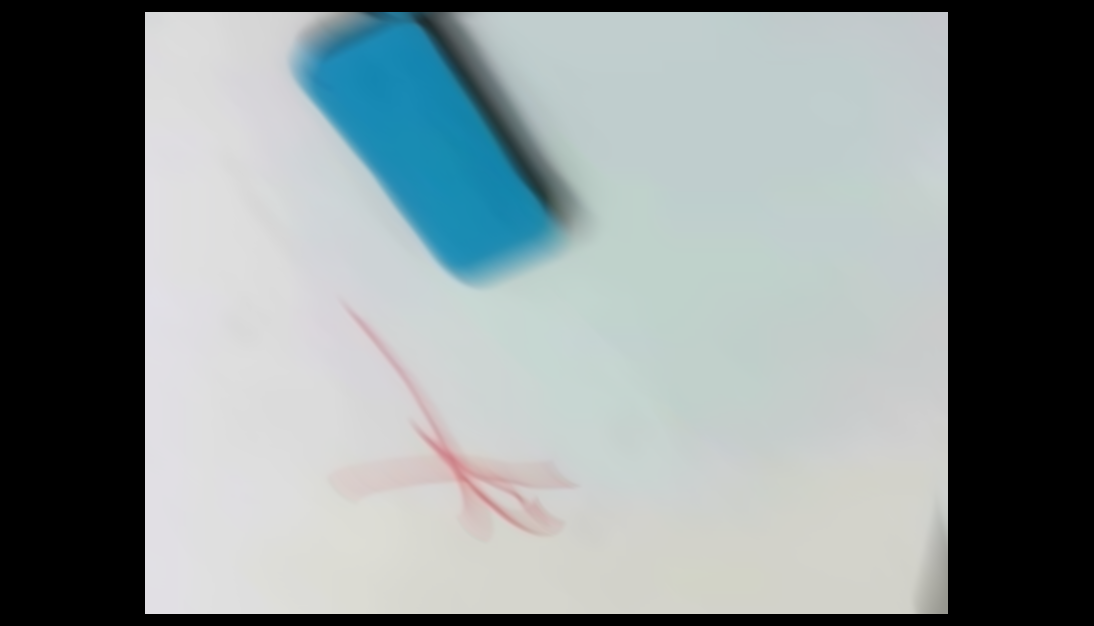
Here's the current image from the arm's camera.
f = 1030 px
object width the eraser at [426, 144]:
2 inches
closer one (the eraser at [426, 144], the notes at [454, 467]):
the eraser
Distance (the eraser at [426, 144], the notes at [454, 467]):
6 inches
